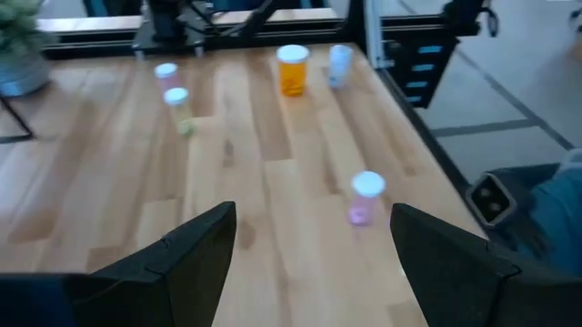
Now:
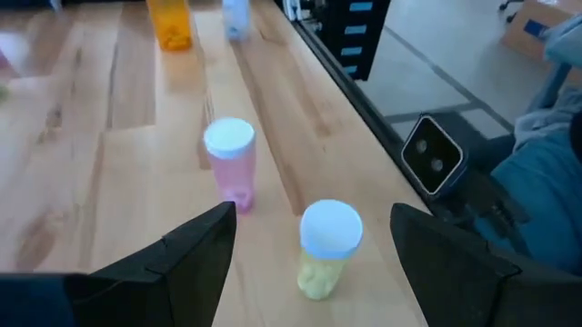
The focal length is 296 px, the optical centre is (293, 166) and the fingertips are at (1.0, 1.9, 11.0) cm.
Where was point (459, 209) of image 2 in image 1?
[509, 236]
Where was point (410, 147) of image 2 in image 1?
[477, 192]
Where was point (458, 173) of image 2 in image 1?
[510, 214]
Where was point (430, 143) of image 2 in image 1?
[492, 192]
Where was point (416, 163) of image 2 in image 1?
[481, 203]
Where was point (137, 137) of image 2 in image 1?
[285, 167]
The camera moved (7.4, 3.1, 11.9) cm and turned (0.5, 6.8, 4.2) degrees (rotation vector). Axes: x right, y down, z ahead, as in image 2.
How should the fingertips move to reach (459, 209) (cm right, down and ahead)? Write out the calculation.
Same point in image 1: (509, 236)
Lens distortion: small, but there's too little parallax to triangulate reliably
Depth ≈ 19.6 cm
Right of the camera ≈ 11.2 cm
Down from the camera ≈ 2.9 cm
From the fingertips = (right, down, depth) − fingertips = (11.2, 2.9, 19.6) − (1.0, 1.9, 11.0) = (10.2, 1.0, 8.6) cm
Between the fingers? no
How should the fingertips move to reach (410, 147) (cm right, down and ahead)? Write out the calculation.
Same point in image 1: (477, 192)
Lens distortion: small
With the camera's turn undone = (477, 192) rotated by (-0.5, -6.8, -4.2) degrees = (433, 181)
Shift in y = 181 − 147 = 34 px
Pixels from centre = 181 − 166 = 15 px
Depth = (focal length × move down − pixels from centre × move ahead) ÷ shift = (296 × 3.1 − 15 × 11.9) ÷ 34 = (917.6 − 178.5) ÷ 34 = 739.1 ÷ 34 = 21.7 cm
Right of the camera = (x − centre x) × depth ÷ focal length = (410 − 293) × 21.7 ÷ 296 = 8.6 cm
Down from the camera = (y − centre y) × depth ÷ focal length = (147 − 166) × 21.7 ÷ 296 = -1.4 cm
From the fingertips = (right, down, depth) − fingertips = (8.6, -1.4, 21.7) − (1.0, 1.9, 11.0) = (7.6, -3.3, 10.7) cm
Between the fingers? no
